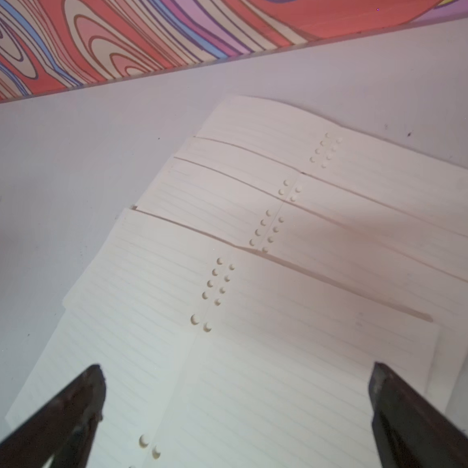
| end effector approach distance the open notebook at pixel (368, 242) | 128 millimetres |
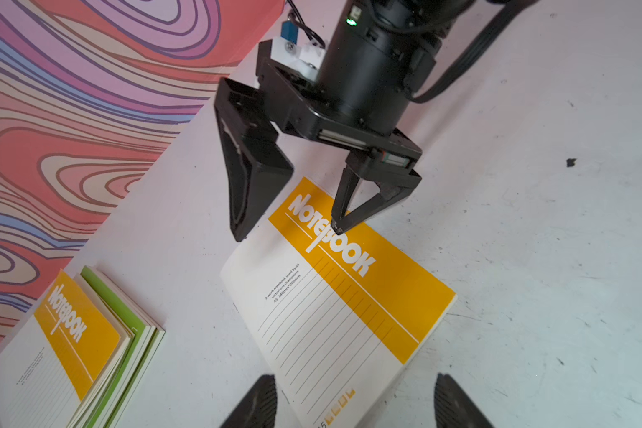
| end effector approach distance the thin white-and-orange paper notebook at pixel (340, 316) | 113 millimetres |
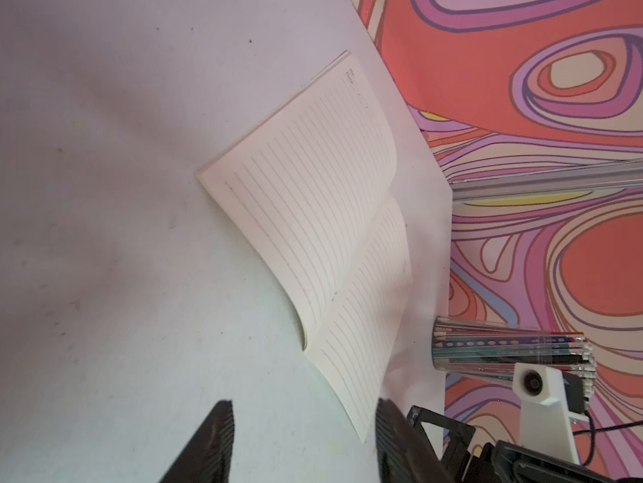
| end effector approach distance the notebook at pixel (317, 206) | 149 millimetres |
